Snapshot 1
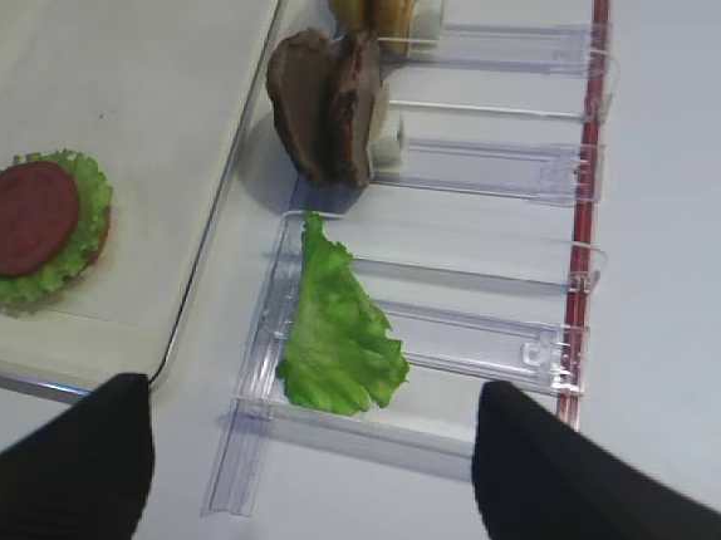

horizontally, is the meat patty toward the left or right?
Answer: left
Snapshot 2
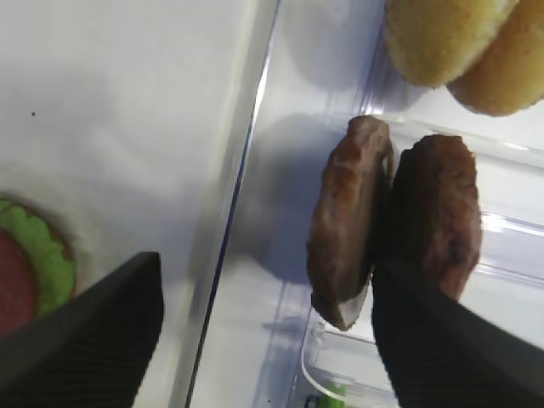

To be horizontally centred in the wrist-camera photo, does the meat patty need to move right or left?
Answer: left
